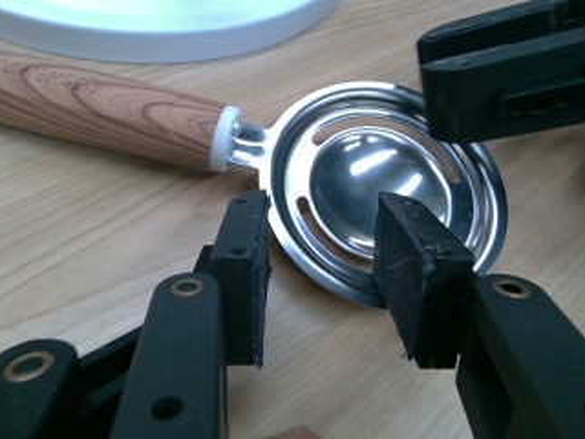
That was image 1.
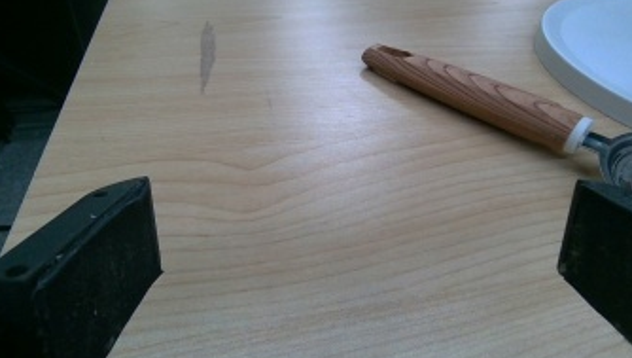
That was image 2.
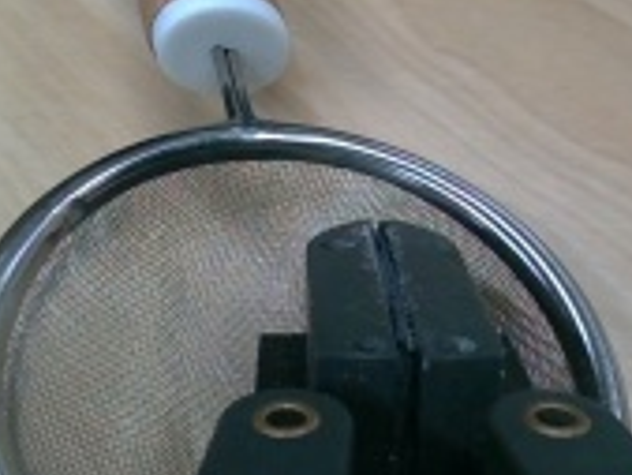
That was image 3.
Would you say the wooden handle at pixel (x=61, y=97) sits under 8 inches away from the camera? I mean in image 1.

Yes

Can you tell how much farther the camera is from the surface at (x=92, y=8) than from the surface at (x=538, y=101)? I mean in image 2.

About 37.2 inches further away.

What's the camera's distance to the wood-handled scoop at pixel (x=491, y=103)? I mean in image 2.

Maybe 7.7 inches.

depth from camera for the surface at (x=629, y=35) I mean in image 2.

It's roughly 10.5 inches from the lens.

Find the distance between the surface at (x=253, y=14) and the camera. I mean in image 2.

Roughly 11.8 inches.

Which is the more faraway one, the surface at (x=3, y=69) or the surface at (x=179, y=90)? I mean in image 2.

The surface at (x=3, y=69), I'd say.

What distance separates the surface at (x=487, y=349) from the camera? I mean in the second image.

About 4.8 inches from the camera.

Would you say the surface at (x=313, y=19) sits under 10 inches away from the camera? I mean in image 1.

Yes

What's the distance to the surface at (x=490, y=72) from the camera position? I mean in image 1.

3.9 inches.

